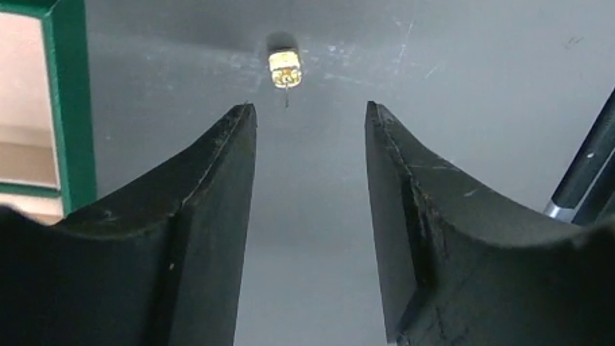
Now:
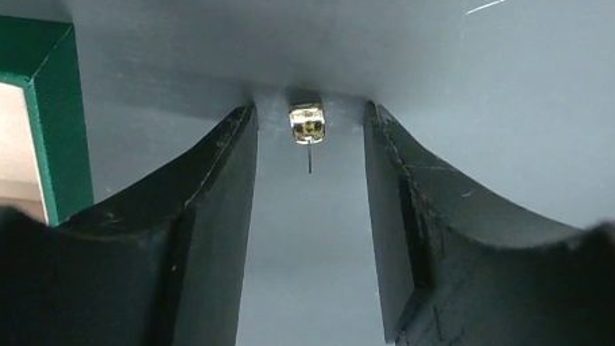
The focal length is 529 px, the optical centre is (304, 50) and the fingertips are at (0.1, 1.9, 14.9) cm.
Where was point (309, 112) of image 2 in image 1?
[286, 57]
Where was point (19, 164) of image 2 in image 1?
[31, 110]
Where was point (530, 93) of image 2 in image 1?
[478, 42]
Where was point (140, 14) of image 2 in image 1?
out of view
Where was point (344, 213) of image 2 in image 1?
[326, 172]
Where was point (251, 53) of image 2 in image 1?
[236, 2]
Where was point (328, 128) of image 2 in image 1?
[303, 75]
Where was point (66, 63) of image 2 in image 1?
[76, 10]
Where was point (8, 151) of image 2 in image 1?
[22, 96]
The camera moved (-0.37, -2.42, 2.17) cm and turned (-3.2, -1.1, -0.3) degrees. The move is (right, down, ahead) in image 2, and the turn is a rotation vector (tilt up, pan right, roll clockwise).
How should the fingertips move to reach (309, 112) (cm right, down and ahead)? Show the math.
Same point in image 1: (286, 57)
Lens distortion: small
Corrected for the turn = (286, 57) rotated by (3.2, 1.1, 0.3) degrees = (296, 27)
Disparity in y = 27 − 112 = -85 px
Pixels from centre = 27 − 50 = -23 px
Depth = (focal length × move down − pixels from centre × move ahead) / disparity = (529 × (-2.42) − (-23) × 2.17) / (-85) = (-1280.18 − (-49.91)) / (-85) = -1230.27 / (-85) = 14.5 cm
Right of the camera = (x − centre x) × depth / focal length = (309 − 304) × 14.5 / 529 = 0.1 cm
Down from the camera = (y − centre y) × depth / focal length = (112 − 50) × 14.5 / 529 = 1.7 cm
From the fingertips = (right, down, depth) − fingertips = (0.1, 1.7, 14.5) − (0.1, 1.9, 14.9) = (0.0, -0.2, -0.4) cm
Between the fingers? yes
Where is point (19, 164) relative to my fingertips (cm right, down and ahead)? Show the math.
Same point in image 1: (31, 110)
Lens distortion: small
Corrected for the turn = (31, 110) rotated by (3.2, 1.1, 0.3) degrees = (45, 78)
Disparity in y = 78 − 164 = -86 px
Pixels from centre = 78 − 50 = 28 px
Depth = (focal length × move down − pixels from centre × move ahead) / disparity = (529 × (-2.42) − 28 × 2.17) / (-86) = (-1280.18 − 60.76) / (-86) = -1340.94 / (-86) = 15.6 cm
Right of the camera = (x − centre x) × depth / focal length = (19 − 304) × 15.6 / 529 = -8.4 cm
Down from the camera = (y − centre y) × depth / focal length = (164 − 50) × 15.6 / 529 = 3.4 cm
From the fingertips = (right, down, depth) − fingertips = (-8.4, 3.4, 15.6) − (0.1, 1.9, 14.9) = (-8.5, 1.5, 0.7) cm
Between the fingers? no
